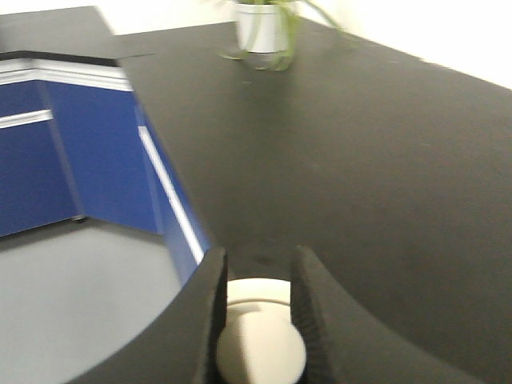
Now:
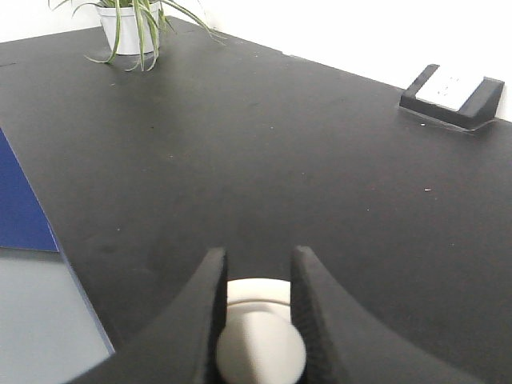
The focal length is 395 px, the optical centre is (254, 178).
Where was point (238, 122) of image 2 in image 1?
[381, 133]
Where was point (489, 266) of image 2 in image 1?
out of view
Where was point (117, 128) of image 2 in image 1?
[254, 127]
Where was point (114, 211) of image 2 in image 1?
[259, 216]
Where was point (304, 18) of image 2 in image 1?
[456, 23]
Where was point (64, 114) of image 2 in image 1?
[202, 108]
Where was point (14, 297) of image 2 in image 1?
[121, 270]
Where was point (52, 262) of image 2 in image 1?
[153, 243]
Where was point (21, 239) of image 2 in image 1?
[133, 217]
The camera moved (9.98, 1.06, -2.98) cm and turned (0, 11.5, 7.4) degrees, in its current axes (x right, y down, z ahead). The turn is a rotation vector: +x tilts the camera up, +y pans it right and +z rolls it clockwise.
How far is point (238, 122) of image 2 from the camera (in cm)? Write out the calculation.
Same point in image 1: (381, 133)
Lens distortion: small
Corrected for the turn = (381, 133) rotated by (0, -11.5, -7.4) degrees = (292, 124)
Parallax in x = 292 - 238 = 54 px
Pixels from centre = 292 - 254 = 38 px
Depth = (focal length · move right - pixels from centre · move ahead) / parallax = (395 · 9.98 - 38 · (-2.98)) / 54 = (3942.1 - (-113.24)) / 54 = 4055.34 / 54 = 75.1 cm
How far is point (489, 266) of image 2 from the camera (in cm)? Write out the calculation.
Same point in image 1: out of view, so can't triangulate
Depth by eye ≈ 43.5 cm
